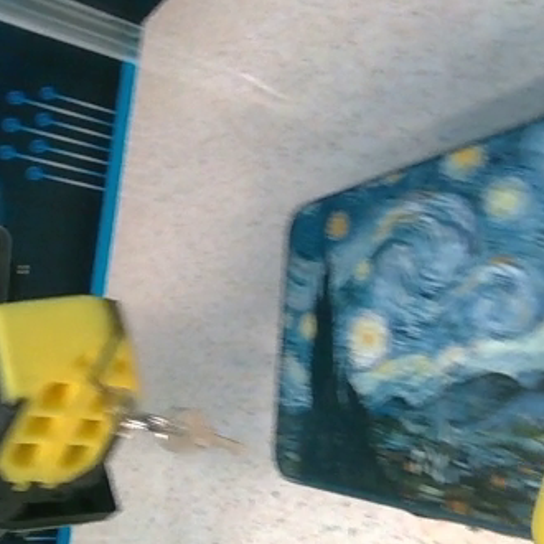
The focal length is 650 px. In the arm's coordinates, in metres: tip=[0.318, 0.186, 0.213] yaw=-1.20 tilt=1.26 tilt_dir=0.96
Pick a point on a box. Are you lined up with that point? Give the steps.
Box: pixel (497, 320)
Spot straight below the gripper: right of the image
Gap right in the image: about -0.038 m
Gap up in the image: about 0.063 m
Image right, in the arm's axes = (cos(yaw), sin(yaw)) = (cos(-1.20), sin(-1.20)) = (0.362, -0.932)
Image up, in the arm's axes = (-sin(yaw), cos(yaw)) = (0.932, 0.362)
Move = gap right * image right + gap up * image up = -0.038 * (0.362, -0.932) + 0.063 * (0.932, 0.362) = (0.045, 0.058) m
New position = tip + move = (0.318, 0.186) + (0.045, 0.058) = (0.363, 0.244) m
Distance to move = sqrt(0.045^2 + 0.058^2) = 0.073 m
Lined up (within 0.02 m)? 0.073 >= 0.02, so no
